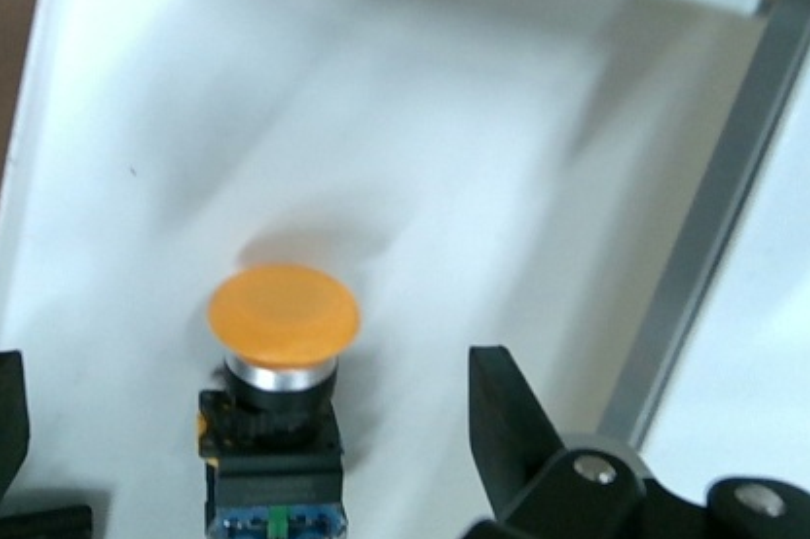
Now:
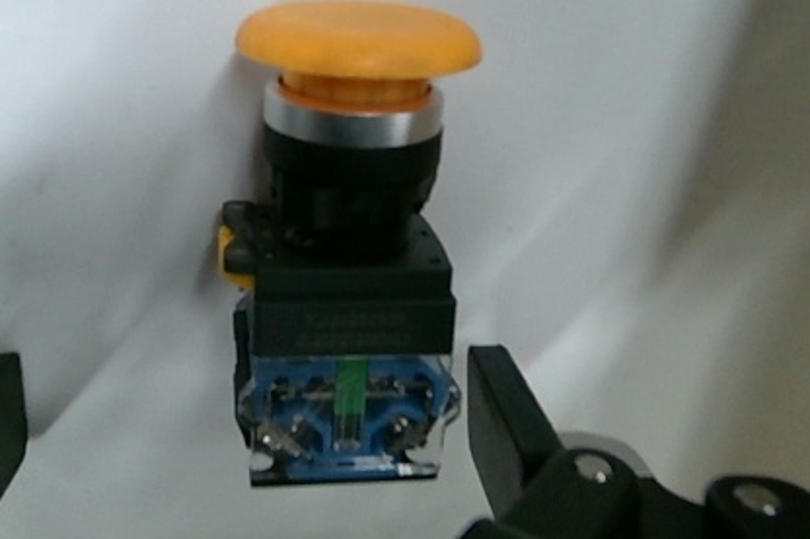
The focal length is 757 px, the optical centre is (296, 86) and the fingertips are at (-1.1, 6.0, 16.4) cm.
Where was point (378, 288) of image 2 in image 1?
[294, 467]
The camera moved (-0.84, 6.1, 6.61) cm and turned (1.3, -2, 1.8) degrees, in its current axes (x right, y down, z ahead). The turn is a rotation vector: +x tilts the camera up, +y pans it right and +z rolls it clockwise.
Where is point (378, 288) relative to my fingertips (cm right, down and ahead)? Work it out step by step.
In image 1: (294, 467)
Lens distortion: small
Corrected for the turn = (294, 467) rotated by (-1.3, 2, -1.8) degrees = (333, 489)
Shift in y = 489 - 288 = 201 px
Pixels from centre = 489 - 86 = 403 px
Depth = (focal length × move down - pixels from centre × move ahead) / shift = (757 × 6.1 - 403 × 6.61) / 201 = (4617.7 - 2663.83) / 201 = 1953.87 / 201 = 9.7 cm
Right of the camera = (x - centre x) × depth / focal length = (378 - 296) × 9.7 / 757 = 1.1 cm
Down from the camera = (y - centre y) × depth / focal length = (288 - 86) × 9.7 / 757 = 2.6 cm
Offset = (right, down, depth) - fingertips = (1.1, 2.6, 9.7) - (-1.1, 6.0, 16.4) = (2.2, -3.4, -6.7) cm
Would the fingertips close on that exact spot? no
